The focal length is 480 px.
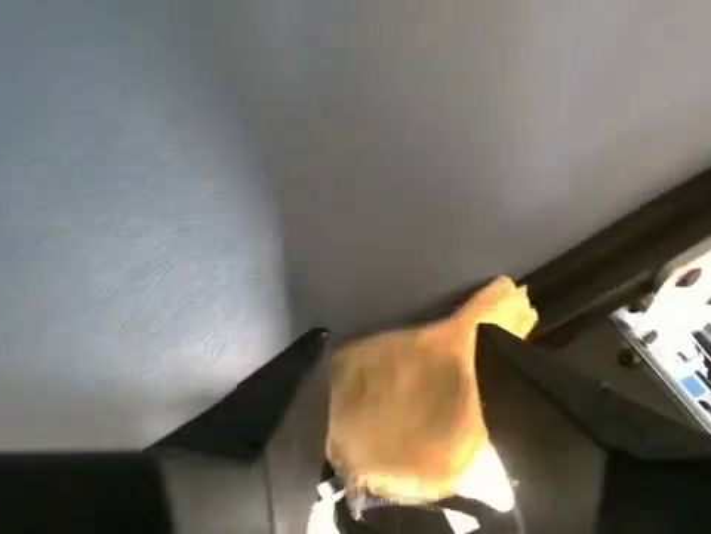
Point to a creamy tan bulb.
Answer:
(416,401)

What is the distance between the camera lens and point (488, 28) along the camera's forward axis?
7.5cm

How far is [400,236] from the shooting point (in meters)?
0.106

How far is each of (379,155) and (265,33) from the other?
3.0cm

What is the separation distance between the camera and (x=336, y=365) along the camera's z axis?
12.5cm

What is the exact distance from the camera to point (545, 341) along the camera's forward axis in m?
0.144

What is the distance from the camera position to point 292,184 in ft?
0.272

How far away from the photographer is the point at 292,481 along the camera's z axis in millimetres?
67

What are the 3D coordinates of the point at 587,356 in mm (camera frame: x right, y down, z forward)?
(66, 25, 135)

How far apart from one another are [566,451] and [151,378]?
0.086 m

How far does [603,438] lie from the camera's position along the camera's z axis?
60mm

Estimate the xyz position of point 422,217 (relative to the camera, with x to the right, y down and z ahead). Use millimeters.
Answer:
(15, -11, 104)

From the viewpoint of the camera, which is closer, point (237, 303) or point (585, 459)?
point (585, 459)

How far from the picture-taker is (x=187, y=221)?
80 mm

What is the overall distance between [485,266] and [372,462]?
2.30 inches

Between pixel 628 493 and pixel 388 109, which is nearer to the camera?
pixel 628 493

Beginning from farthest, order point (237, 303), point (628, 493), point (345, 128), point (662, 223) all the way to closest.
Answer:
point (662, 223), point (237, 303), point (345, 128), point (628, 493)

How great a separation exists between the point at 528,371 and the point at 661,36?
0.228 feet
